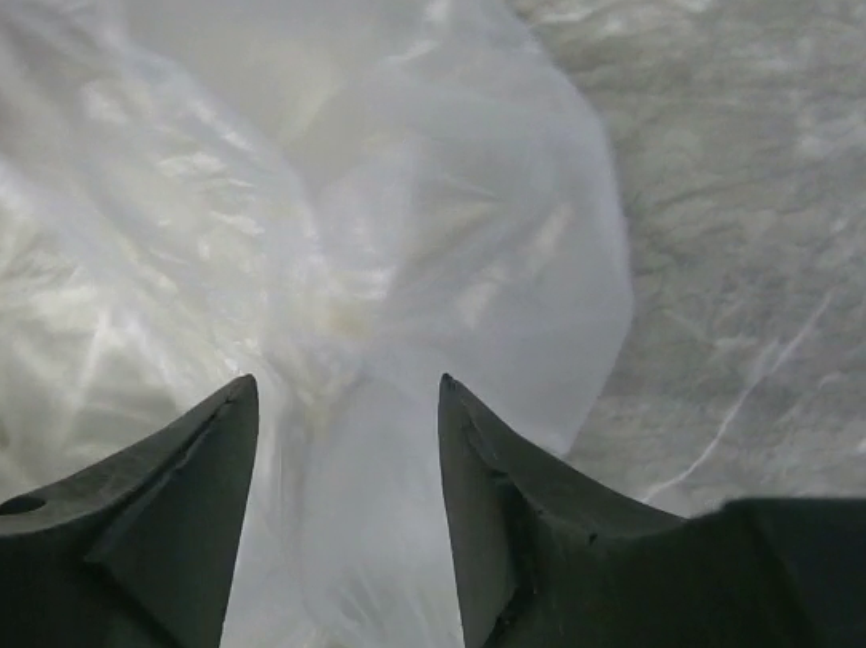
Query: How far is it from the fingertips to the bag at <339, 463>? Report lengths in m. Number only.
Result: 0.108
